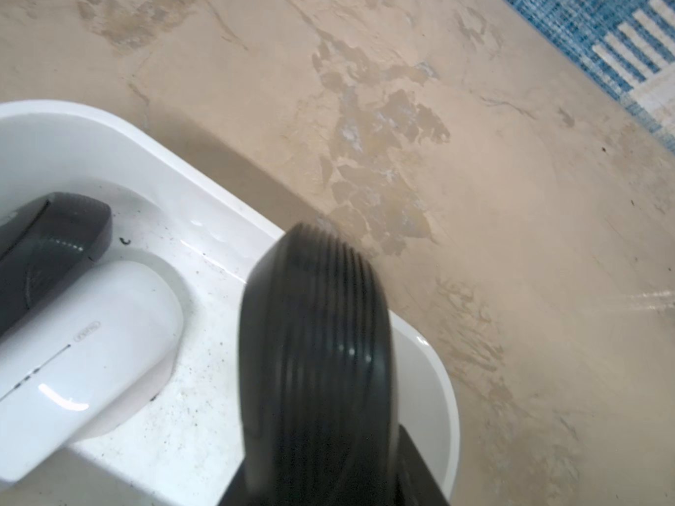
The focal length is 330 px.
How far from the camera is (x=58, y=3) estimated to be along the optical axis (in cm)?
21.6

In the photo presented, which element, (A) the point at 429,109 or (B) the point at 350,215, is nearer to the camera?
(B) the point at 350,215

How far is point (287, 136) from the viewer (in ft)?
0.81

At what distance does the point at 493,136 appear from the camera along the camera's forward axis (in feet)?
1.02

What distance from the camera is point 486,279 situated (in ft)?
0.89

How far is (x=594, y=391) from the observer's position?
27.9 cm

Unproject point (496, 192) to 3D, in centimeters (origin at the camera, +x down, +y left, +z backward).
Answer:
(-5.0, -14.0, -29.6)

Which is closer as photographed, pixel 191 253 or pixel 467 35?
pixel 191 253

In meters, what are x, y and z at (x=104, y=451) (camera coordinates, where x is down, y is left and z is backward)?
(0.095, 0.119, -0.168)

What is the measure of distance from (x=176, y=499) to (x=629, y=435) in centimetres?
34.7

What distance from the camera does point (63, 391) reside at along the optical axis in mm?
145

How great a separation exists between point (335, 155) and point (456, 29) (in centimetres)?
19.5

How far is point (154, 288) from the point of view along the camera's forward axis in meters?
0.17

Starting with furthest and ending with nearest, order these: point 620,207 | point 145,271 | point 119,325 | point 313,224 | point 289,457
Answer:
point 620,207 → point 313,224 → point 145,271 → point 119,325 → point 289,457

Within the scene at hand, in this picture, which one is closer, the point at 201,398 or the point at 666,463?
the point at 201,398

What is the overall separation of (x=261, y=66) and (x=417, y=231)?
0.17 metres

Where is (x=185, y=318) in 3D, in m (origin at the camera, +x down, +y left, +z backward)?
(0.035, 0.089, -0.193)

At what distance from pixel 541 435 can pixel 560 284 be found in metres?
0.12

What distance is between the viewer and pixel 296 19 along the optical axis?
0.27m

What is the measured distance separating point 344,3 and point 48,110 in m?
0.25

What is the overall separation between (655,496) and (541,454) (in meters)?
0.12

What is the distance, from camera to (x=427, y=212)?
0.27 m

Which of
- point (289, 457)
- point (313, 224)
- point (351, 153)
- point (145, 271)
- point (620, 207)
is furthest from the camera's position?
point (620, 207)
